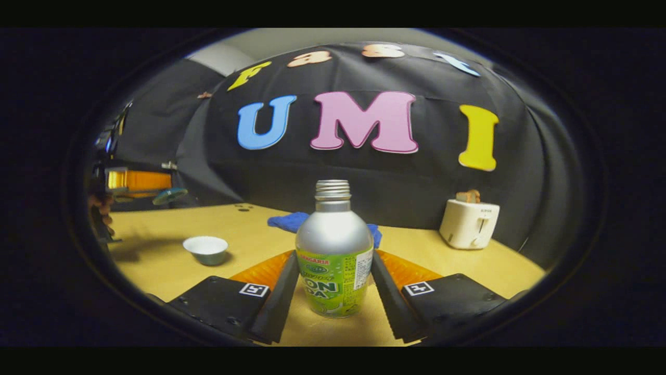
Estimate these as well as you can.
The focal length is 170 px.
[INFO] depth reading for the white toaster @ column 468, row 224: 315 millimetres.
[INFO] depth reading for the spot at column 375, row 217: 497 millimetres.
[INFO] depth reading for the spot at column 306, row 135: 494 millimetres.
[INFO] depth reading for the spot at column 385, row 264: 113 millimetres.
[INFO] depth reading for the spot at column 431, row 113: 382 millimetres.
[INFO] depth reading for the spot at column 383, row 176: 459 millimetres.
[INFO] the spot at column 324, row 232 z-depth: 113 millimetres.
